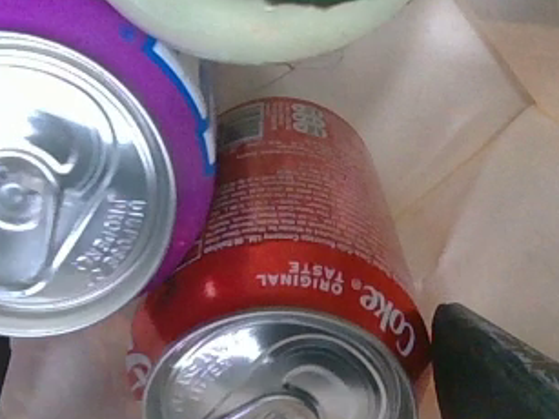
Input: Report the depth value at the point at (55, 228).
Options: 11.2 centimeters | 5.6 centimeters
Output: 11.2 centimeters
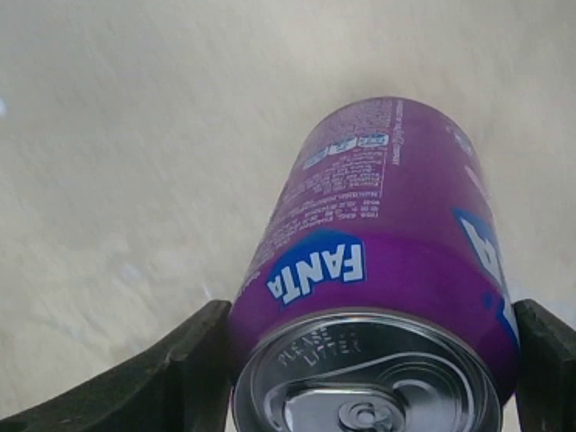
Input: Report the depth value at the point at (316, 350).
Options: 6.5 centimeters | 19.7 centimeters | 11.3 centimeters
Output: 11.3 centimeters
